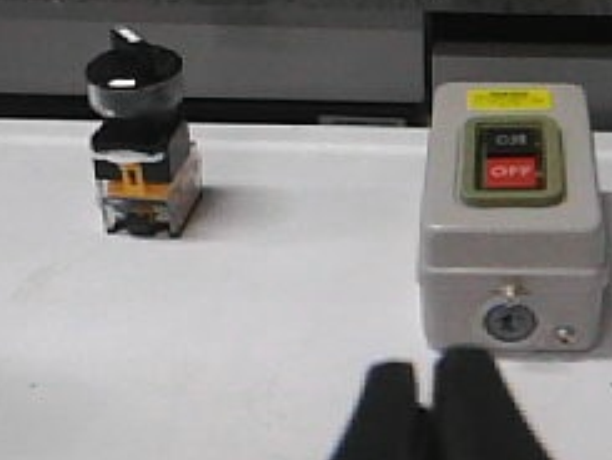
Q: how wide the grey switch box at pixel (513, 268) is in centimeters?
A: 5.7
